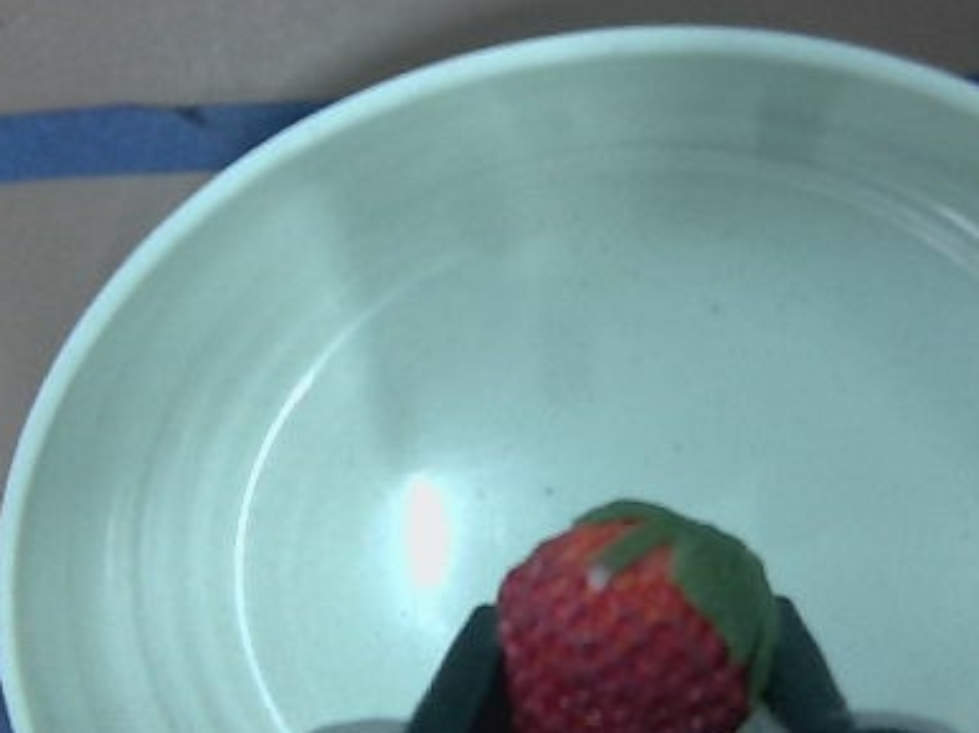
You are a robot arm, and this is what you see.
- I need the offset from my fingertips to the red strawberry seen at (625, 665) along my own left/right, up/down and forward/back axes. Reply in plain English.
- Travel 0.2 cm left, 1.2 cm up and 2.6 cm back.
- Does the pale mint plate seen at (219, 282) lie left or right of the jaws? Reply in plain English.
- Left, judging by the image.
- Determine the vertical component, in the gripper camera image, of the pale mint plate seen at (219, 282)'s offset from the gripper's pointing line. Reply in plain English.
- Around 5.0 cm up, I think.
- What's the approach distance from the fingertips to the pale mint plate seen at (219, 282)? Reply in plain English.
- Around 1.5 cm to go.
